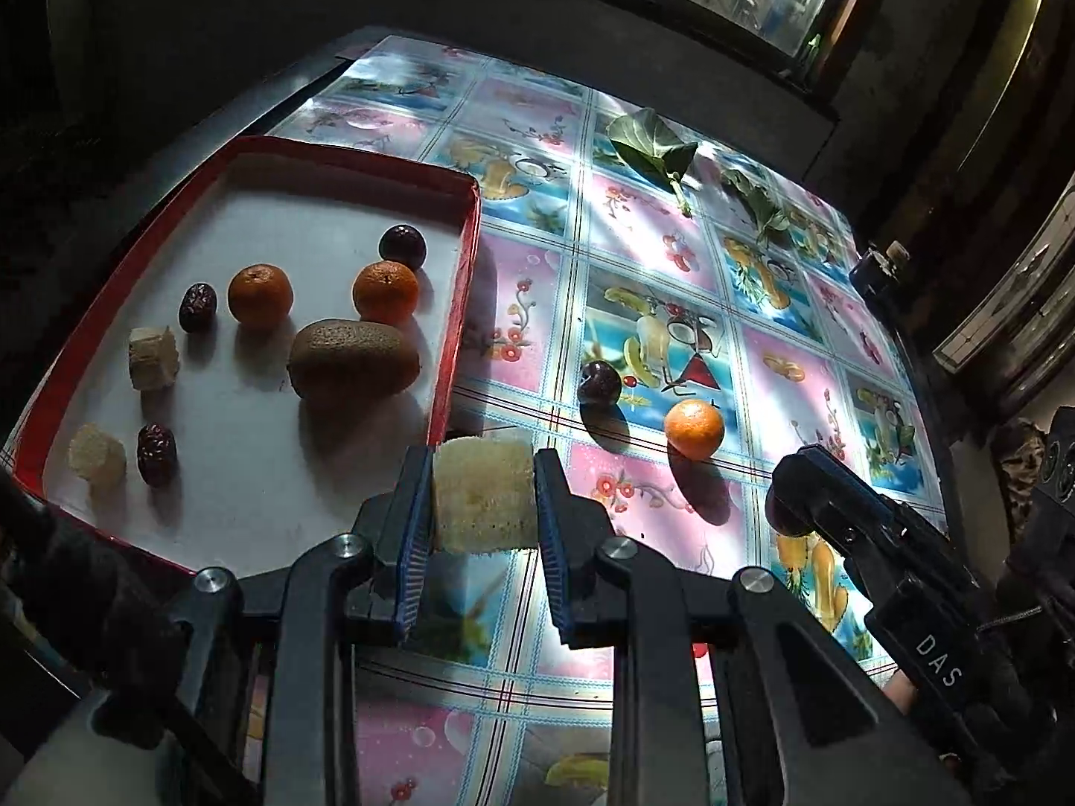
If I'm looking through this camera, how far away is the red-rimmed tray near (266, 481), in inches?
7.3 inches
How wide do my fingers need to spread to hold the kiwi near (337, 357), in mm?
33 millimeters
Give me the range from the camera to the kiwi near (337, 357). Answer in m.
0.188 meters
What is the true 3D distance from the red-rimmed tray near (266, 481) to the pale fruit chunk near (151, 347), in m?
0.086 meters
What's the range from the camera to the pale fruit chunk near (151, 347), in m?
0.178 meters
